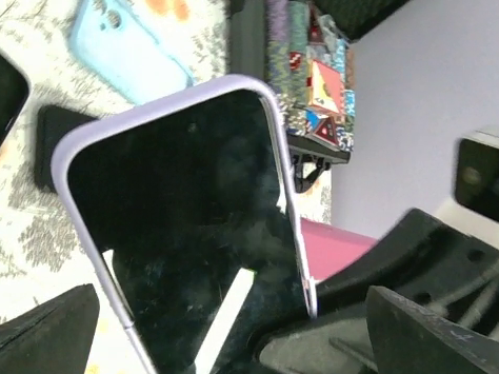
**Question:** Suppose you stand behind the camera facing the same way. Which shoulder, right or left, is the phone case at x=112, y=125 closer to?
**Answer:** left

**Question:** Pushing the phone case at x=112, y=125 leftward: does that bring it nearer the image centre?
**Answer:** no

